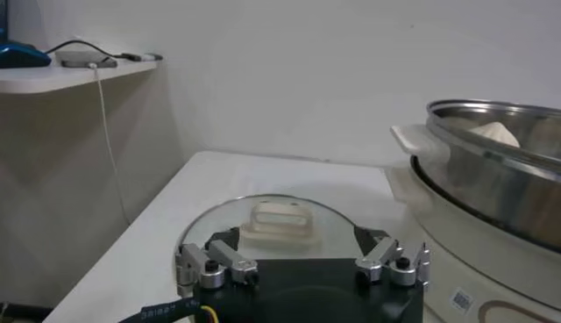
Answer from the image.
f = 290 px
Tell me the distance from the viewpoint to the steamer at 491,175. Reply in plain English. 25.1 cm.
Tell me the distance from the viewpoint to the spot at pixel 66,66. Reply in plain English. 47.7 cm.
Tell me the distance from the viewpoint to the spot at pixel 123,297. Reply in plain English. 32.6 cm.
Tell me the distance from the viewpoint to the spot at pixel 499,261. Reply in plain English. 26.1 cm.
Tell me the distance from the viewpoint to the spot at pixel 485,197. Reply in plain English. 26.0 cm.
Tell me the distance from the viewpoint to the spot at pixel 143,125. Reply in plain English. 74.2 cm.
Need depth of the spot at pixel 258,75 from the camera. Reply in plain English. Close to 67.0 cm.
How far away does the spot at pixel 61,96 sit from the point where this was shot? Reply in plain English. Somewhere near 71.8 cm.
